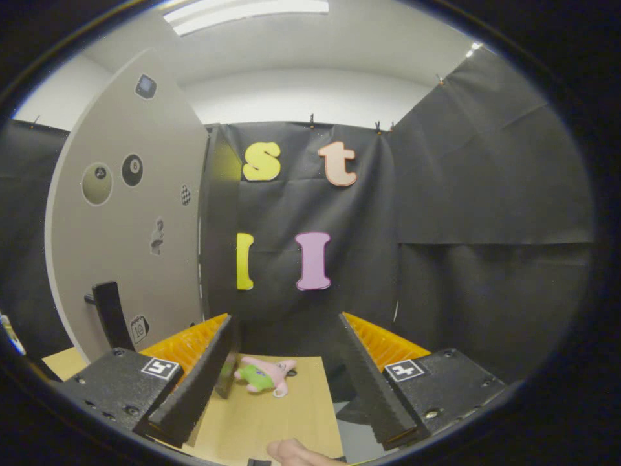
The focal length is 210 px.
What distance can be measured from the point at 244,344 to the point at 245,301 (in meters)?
0.275

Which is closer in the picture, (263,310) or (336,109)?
(263,310)

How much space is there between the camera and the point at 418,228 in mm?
728

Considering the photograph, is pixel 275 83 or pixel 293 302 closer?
pixel 293 302

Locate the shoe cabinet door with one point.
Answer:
(128,213)

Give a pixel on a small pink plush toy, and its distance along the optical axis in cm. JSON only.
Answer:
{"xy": [264, 375], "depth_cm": 51.8}

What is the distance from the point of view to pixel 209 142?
0.387 meters

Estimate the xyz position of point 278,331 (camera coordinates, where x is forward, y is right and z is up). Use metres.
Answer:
(0.877, -0.138, -0.537)

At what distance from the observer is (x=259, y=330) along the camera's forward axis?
870mm

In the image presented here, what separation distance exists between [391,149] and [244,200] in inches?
29.54

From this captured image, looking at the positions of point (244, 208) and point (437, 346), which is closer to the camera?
point (437, 346)

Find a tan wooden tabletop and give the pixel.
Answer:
(277, 421)

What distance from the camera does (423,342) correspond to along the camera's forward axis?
0.598 meters

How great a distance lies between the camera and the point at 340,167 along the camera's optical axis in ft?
2.963

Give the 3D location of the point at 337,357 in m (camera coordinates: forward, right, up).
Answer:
(0.865, 0.160, -0.715)

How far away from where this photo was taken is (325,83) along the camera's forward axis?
117.5 centimetres

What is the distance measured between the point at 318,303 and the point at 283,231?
15.87 inches

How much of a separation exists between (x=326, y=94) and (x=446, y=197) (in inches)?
47.21

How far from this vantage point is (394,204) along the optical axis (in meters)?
0.873

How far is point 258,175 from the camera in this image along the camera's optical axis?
899mm
